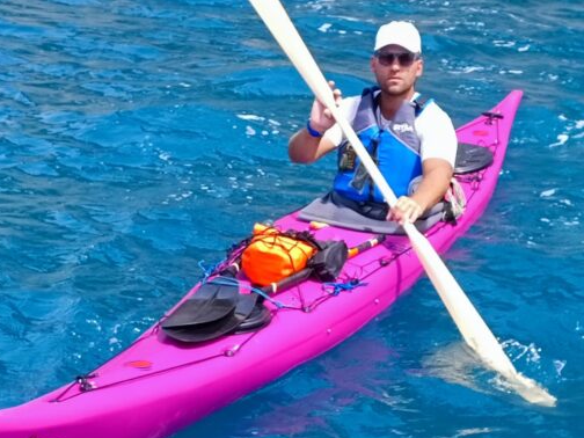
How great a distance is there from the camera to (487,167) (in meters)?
7.53

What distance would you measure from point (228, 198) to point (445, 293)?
223 cm

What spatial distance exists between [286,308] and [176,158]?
284 centimetres

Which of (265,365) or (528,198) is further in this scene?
(528,198)

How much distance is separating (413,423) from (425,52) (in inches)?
248

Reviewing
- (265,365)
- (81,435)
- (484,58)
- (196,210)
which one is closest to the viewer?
(81,435)

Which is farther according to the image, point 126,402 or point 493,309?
point 493,309

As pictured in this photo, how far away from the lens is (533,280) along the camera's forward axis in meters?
6.54

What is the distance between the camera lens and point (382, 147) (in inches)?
249

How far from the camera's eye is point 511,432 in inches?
201

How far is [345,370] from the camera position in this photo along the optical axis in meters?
5.66

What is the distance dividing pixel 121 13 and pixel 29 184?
422 cm

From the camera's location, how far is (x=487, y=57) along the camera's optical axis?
1080 cm

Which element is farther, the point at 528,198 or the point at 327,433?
the point at 528,198

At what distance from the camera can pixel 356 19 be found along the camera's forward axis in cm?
1163

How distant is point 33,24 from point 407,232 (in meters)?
6.30

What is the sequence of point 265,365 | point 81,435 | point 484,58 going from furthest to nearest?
point 484,58 → point 265,365 → point 81,435

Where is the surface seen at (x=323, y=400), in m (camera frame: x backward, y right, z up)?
(-5.40, 0.15, -0.83)

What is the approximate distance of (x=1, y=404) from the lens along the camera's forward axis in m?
5.23

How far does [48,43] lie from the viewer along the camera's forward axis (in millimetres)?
10575

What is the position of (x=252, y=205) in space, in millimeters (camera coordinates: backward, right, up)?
(-7458, -252, 84)

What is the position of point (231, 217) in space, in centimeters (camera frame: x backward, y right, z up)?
(-728, -37, 1)

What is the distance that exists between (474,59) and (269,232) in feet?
17.7
